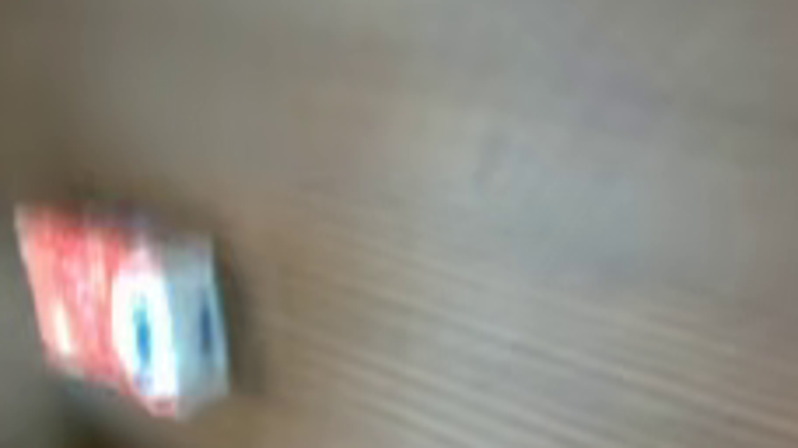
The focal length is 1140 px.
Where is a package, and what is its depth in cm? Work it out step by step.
Location: (120, 271)
Edge pixels: (122, 218), (122, 390)
Apparent span = 390 - 218 = 172 px
Physical span ≈ 5.8 cm
Depth = focal length × physical span / apparent span = 1140 × 5.8 / 172 = 38.4 cm
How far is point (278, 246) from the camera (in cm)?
35.2
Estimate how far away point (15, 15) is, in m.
0.393
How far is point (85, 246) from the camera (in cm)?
38.6
